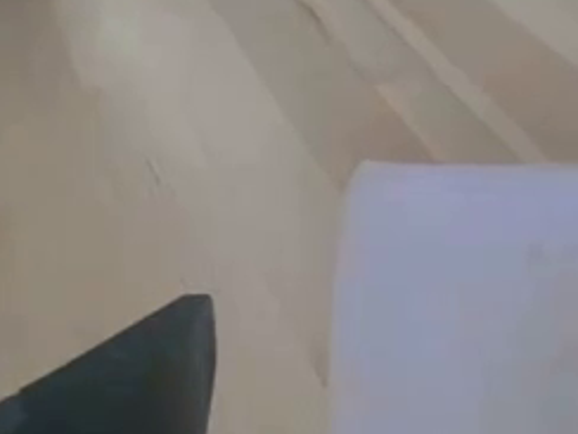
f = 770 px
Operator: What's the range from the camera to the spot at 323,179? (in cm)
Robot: 36.5 centimeters
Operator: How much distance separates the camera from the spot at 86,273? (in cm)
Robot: 35.5 centimeters
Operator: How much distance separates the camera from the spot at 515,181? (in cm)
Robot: 30.8 centimeters
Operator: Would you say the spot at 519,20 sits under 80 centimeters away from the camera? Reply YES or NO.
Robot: YES
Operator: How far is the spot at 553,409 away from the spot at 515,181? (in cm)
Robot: 9.8 centimeters
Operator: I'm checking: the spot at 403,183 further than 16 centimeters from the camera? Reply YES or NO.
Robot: YES
